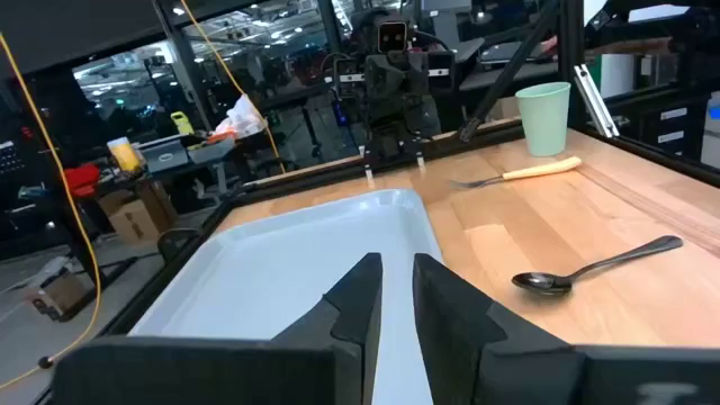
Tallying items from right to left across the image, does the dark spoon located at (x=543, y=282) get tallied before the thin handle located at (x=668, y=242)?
No.
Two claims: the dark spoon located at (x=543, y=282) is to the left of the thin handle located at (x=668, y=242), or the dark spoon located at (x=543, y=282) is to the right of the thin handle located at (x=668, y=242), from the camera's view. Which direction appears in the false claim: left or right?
Right.
